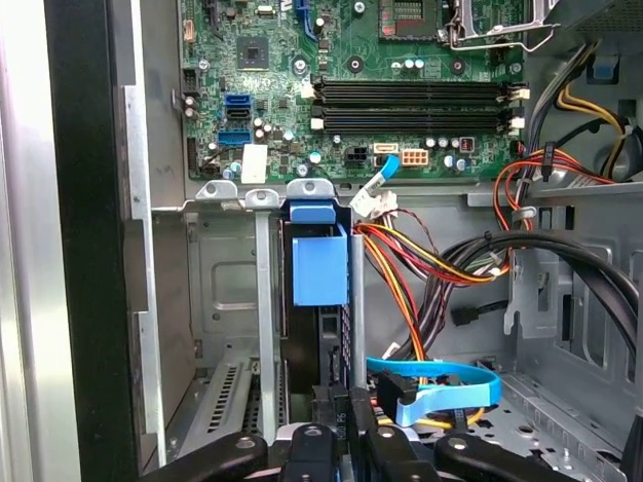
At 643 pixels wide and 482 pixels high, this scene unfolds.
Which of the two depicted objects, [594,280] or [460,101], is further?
[460,101]

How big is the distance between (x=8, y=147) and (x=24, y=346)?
14.7 centimetres

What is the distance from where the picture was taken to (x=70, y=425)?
0.306 m

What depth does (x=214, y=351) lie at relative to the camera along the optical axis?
305 mm

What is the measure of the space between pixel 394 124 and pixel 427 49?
60 millimetres

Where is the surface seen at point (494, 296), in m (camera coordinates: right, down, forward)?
(0.137, 0.044, 0.321)

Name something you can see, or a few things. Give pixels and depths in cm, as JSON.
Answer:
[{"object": "disk", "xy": [332, 344], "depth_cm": 16.1}]

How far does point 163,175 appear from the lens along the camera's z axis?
230 millimetres

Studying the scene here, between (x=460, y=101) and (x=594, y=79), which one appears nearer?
(x=460, y=101)

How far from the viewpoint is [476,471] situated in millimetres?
93

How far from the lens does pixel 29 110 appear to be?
287mm

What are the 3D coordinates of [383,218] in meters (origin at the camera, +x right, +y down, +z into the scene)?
(0.044, -0.016, 0.292)

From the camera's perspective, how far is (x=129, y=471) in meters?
0.136

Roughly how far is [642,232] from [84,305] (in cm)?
24.9

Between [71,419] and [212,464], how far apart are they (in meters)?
0.285

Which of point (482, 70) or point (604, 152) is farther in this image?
point (604, 152)

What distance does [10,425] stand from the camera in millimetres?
301

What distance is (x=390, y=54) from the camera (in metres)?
0.288
